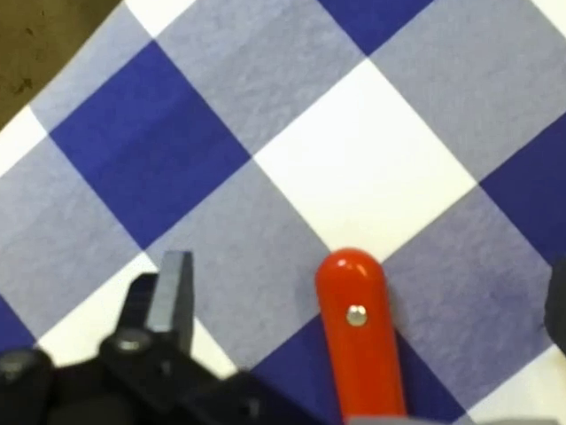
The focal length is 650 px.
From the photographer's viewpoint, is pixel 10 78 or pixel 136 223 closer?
pixel 136 223

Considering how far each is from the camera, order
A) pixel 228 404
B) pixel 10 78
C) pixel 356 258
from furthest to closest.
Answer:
pixel 10 78 > pixel 356 258 > pixel 228 404

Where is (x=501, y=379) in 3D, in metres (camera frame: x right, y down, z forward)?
(0.056, 0.043, 0.170)

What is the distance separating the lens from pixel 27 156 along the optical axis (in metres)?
0.18

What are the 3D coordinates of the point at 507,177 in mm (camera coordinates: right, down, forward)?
(57, -9, 169)

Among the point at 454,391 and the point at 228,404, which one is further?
the point at 454,391

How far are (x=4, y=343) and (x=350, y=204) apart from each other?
0.10m

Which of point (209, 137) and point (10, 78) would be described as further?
point (10, 78)

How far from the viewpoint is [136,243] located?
0.18 meters

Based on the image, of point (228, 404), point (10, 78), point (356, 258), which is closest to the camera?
point (228, 404)

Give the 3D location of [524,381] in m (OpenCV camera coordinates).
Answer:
(0.061, 0.043, 0.170)

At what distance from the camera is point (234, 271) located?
0.17 metres

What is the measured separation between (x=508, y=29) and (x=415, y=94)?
2.8cm

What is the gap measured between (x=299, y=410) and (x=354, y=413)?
7.6 centimetres

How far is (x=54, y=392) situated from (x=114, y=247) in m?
0.08

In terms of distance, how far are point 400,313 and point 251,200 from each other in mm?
49

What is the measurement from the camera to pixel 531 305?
16.9cm

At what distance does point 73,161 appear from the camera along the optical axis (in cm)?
17.8

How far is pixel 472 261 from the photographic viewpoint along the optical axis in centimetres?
17.0

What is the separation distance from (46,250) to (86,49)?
0.06 metres

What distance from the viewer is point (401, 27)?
0.17 m

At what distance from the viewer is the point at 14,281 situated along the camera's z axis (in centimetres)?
18.0

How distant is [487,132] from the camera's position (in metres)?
0.17
